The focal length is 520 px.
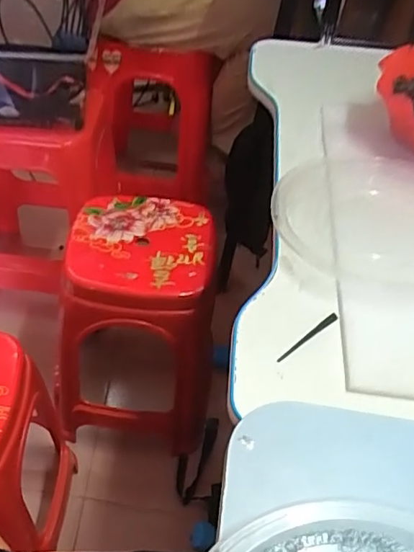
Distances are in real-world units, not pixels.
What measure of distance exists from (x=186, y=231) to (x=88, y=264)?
0.643 ft

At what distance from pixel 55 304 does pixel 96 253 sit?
1.457 ft

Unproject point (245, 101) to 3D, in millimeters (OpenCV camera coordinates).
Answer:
(72, -370, 1428)

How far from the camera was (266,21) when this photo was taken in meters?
1.26

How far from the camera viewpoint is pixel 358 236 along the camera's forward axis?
651mm

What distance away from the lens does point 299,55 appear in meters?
1.00

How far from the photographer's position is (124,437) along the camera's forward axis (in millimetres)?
1118

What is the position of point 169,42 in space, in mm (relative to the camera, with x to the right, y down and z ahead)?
(-108, -502, 1426)

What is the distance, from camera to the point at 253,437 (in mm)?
363

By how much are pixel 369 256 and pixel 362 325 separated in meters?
0.10

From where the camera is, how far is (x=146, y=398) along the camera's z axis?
52.03 inches

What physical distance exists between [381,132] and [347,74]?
0.611 feet

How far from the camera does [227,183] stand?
151.1cm

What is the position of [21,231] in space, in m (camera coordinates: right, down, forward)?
(-0.585, -0.122, 1.655)

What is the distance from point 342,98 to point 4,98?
64.4 centimetres

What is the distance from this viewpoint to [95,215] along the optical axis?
1.01 m

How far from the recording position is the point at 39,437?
1.11 metres
